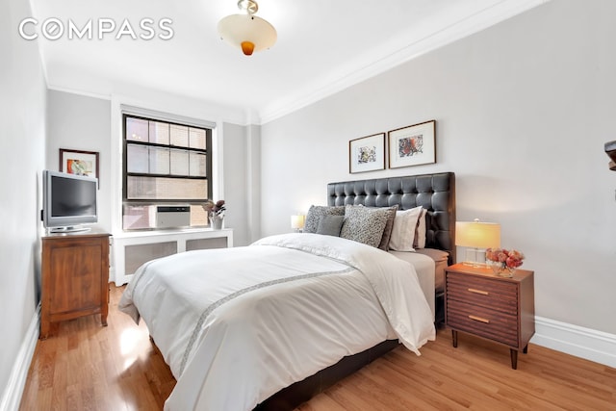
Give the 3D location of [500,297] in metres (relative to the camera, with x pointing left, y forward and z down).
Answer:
(-1.27, 1.89, 0.61)

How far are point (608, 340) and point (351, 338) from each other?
1.76 metres

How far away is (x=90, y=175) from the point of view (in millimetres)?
3750

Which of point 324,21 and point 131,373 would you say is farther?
point 324,21

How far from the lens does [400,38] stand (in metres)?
2.94

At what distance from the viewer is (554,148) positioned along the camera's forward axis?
2086mm

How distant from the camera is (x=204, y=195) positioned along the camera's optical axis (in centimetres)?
494

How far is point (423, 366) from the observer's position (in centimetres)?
187

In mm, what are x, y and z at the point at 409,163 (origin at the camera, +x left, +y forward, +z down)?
(-1054, 2953, -439)

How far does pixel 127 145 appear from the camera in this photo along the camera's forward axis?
421 cm

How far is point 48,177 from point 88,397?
6.09 ft

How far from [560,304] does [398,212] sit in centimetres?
133

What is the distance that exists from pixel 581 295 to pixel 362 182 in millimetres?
2020

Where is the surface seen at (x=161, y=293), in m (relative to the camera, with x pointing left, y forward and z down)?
(0.88, 1.71, 0.53)

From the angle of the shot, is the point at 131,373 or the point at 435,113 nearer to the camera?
the point at 131,373

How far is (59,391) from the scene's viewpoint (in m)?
1.63

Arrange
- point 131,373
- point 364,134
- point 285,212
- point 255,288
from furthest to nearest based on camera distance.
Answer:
point 285,212, point 364,134, point 131,373, point 255,288

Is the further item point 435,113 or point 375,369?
point 435,113

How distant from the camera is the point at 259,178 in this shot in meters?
5.24

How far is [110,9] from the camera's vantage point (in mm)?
2500

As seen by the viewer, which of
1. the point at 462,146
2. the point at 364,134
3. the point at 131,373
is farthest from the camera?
the point at 364,134

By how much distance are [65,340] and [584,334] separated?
3.84 m

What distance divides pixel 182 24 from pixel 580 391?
4.07 metres
